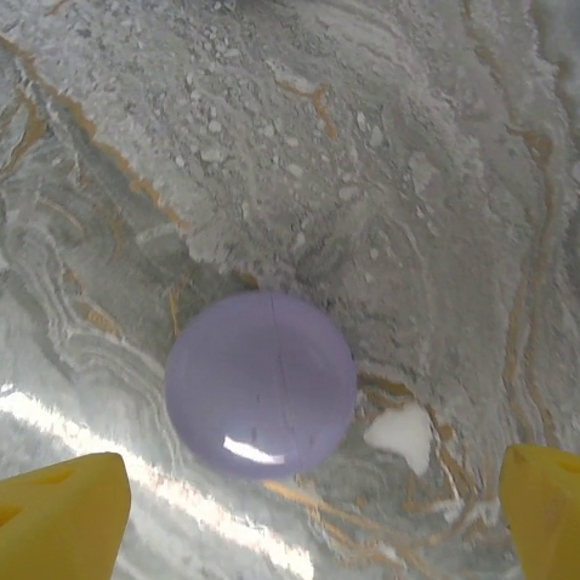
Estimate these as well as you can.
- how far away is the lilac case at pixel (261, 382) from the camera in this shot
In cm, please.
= 11.5
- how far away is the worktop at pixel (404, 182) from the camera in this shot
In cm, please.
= 13.2
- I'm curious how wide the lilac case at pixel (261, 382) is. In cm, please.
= 4.9
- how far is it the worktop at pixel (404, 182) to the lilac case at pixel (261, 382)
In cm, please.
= 6.7
